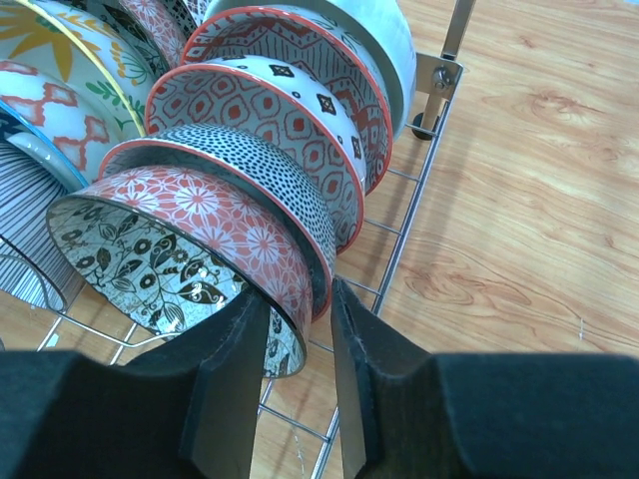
Estimate the distance from the camera to the spot at (637,102). 0.320 m.
depth of the spot at (69,294) 0.186 m.
Going by depth from the camera, is the spot at (482,175) the nearer one relative to the spot at (183,62)? True or false? False.
distance from the spot at (613,343) to the spot at (637,102)? 0.211 m.
Can you tell how far the spot at (613,343) is from the camera? 0.244 m.
From where this photo was taken, how far away is the spot at (513,78)? 0.333 m.
What's the distance from my viewpoint to the spot at (448,325)? 0.250 m.
